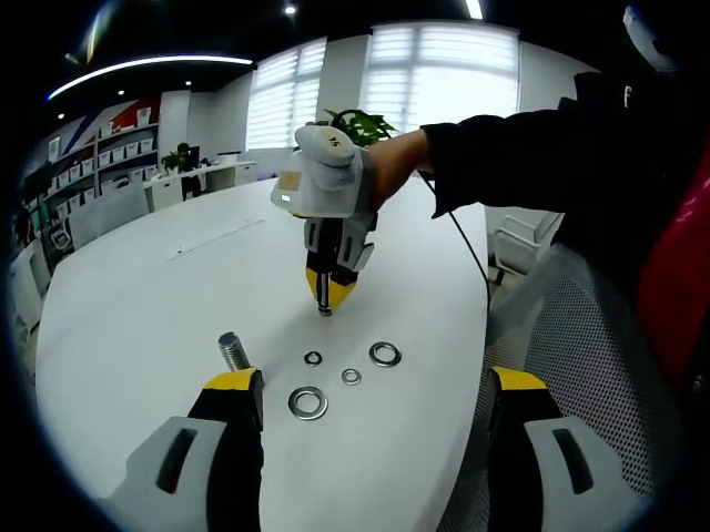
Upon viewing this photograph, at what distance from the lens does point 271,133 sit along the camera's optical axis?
324.1 centimetres

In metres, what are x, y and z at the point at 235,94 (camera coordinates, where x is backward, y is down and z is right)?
(-3.144, -3.538, -2.632)

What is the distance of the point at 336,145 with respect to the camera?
0.476 feet

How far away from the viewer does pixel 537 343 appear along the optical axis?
21.7 cm

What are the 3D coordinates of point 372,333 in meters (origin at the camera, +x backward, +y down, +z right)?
(-0.275, 0.074, 0.006)

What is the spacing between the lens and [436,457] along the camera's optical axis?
0.145m

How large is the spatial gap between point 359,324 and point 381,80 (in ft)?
9.944

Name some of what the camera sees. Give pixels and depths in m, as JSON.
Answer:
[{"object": "large bolt", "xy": [231, 349], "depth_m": 0.153}, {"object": "small upright bolt", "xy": [325, 308], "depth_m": 0.291}]

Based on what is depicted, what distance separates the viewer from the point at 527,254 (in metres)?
1.144

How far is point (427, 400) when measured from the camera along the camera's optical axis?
198 mm

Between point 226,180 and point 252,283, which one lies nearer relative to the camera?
point 252,283

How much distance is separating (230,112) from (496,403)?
17.998 ft

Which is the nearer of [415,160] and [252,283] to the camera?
[415,160]

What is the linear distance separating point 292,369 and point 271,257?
0.257m

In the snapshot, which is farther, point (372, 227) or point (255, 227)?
point (255, 227)

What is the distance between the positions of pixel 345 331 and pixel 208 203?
83.8 cm

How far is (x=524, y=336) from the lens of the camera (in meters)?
0.248

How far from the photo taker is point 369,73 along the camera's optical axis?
215.8 cm
